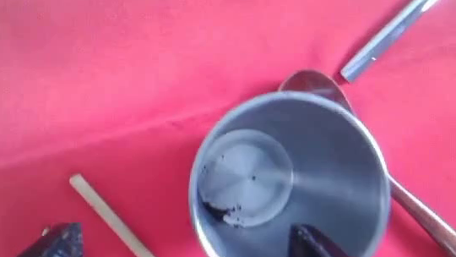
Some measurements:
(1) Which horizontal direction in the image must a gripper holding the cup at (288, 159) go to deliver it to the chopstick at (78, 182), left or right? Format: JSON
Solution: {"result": "left"}
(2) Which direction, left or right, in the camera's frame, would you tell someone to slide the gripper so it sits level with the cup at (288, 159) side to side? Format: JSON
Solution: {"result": "right"}
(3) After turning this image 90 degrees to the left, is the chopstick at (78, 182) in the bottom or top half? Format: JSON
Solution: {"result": "bottom"}
